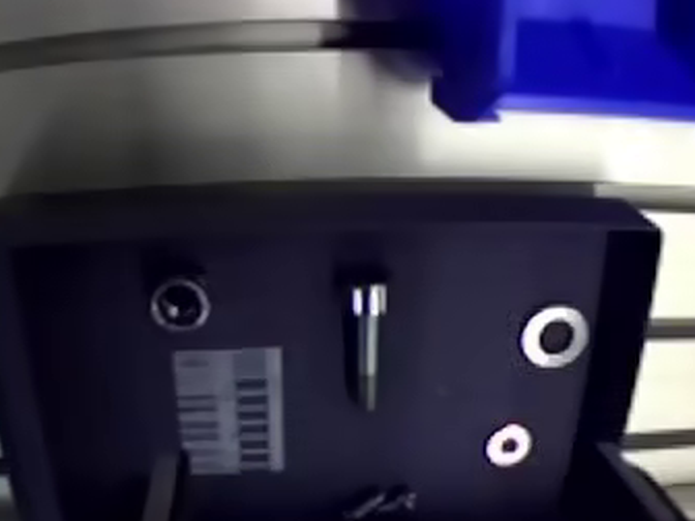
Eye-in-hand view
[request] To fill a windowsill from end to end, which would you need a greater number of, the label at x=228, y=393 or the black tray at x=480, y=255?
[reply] The label.
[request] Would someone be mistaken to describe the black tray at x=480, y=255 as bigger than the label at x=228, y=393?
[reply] No.
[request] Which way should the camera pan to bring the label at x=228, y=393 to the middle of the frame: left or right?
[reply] Left.
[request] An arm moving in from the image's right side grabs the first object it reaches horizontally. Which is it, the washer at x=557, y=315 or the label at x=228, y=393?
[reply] The washer.
